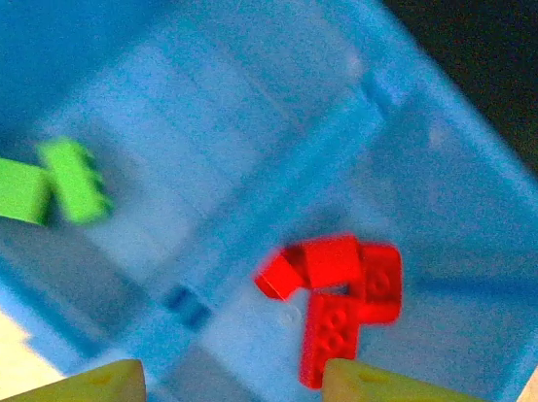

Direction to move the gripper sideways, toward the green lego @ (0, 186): left.
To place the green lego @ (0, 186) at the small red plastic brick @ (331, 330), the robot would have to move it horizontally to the right in the image.
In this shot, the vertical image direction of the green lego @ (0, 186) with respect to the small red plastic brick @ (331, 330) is up.
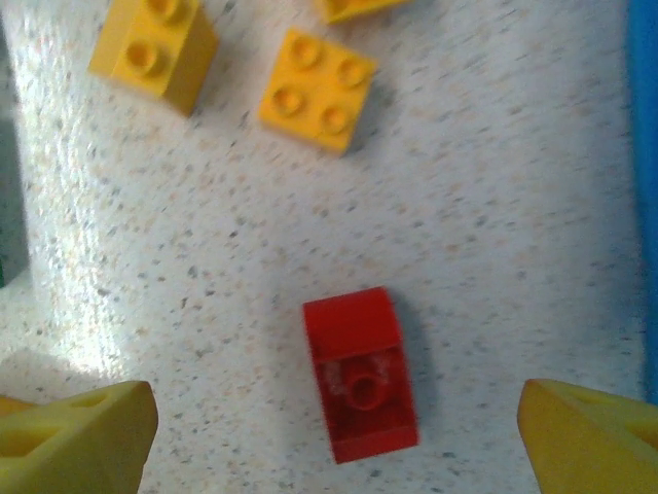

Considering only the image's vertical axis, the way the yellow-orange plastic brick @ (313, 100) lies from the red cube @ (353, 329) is up.
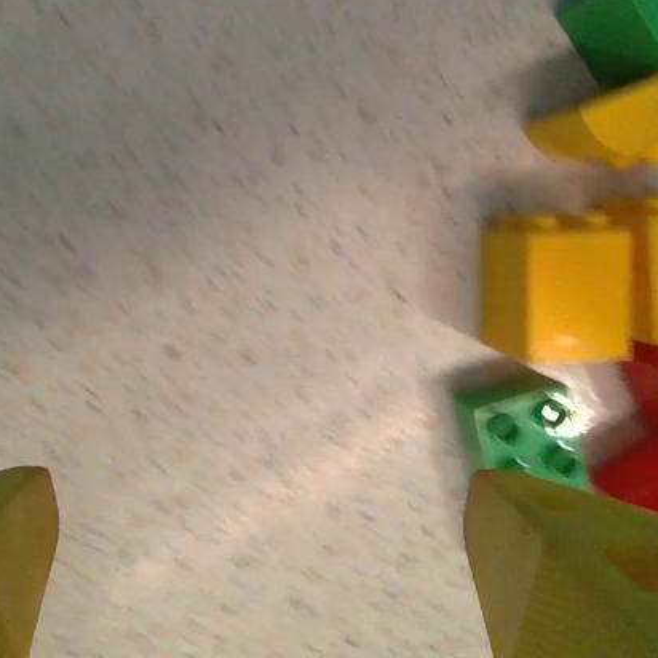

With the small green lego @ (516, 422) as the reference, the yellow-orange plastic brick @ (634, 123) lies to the right in the picture.
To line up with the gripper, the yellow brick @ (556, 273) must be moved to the left in this image.
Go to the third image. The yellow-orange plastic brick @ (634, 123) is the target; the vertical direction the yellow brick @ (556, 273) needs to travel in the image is up.
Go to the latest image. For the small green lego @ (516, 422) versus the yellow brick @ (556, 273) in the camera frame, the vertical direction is down.
